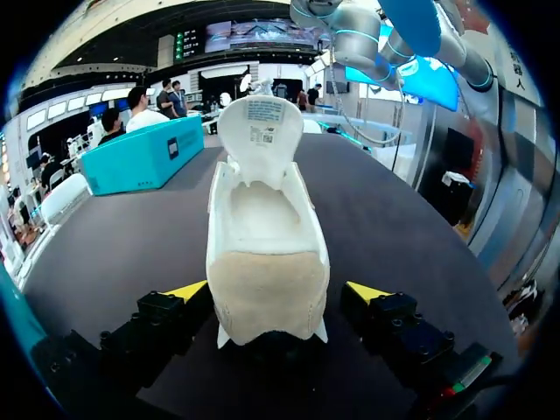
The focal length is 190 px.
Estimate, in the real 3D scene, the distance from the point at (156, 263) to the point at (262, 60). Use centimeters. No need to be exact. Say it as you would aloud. Seven hundred seventy-eight centimetres
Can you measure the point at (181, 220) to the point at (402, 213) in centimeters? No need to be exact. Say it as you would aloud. Forty centimetres
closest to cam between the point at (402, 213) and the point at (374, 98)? The point at (402, 213)
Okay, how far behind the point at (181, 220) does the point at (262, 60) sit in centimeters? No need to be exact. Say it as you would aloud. Four hundred ninety-six centimetres
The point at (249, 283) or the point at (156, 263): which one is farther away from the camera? The point at (156, 263)
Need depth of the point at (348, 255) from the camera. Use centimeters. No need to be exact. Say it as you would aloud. Twenty-two centimetres
